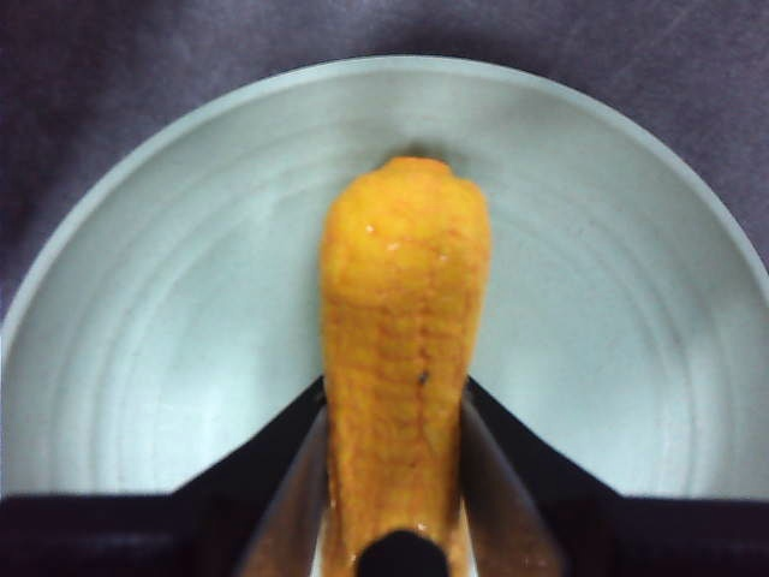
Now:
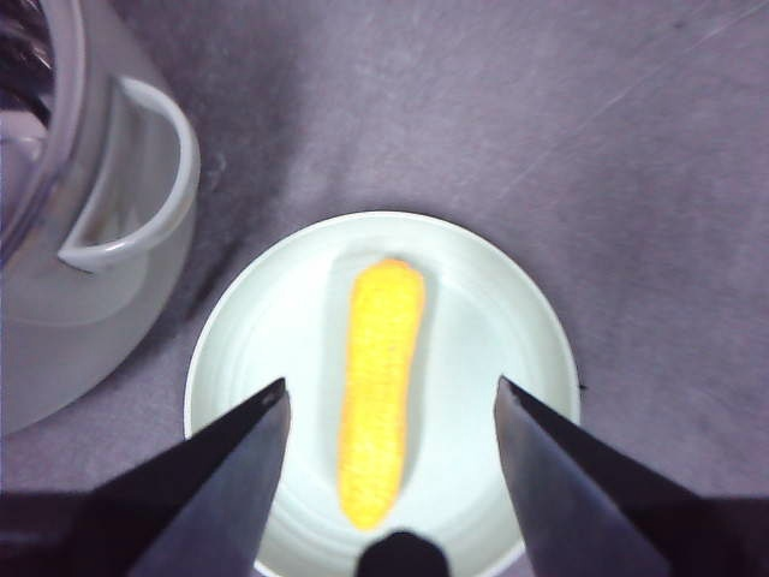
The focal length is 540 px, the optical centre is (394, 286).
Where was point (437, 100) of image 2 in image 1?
out of view
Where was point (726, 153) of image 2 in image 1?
out of view
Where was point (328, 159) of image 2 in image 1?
out of view
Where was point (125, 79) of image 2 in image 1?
out of view
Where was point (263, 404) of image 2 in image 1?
on the gripper
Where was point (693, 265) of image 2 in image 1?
out of view
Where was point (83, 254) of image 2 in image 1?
out of view
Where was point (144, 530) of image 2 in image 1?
on the gripper
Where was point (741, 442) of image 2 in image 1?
out of view
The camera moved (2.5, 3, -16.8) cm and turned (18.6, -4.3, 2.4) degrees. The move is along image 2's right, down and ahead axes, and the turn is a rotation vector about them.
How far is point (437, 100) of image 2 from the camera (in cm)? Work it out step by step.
Same point in image 1: out of view, so can't triangulate
Depth ≈ 34.3 cm
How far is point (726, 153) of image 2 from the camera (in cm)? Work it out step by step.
Same point in image 1: out of view, so can't triangulate
Depth ≈ 34.0 cm
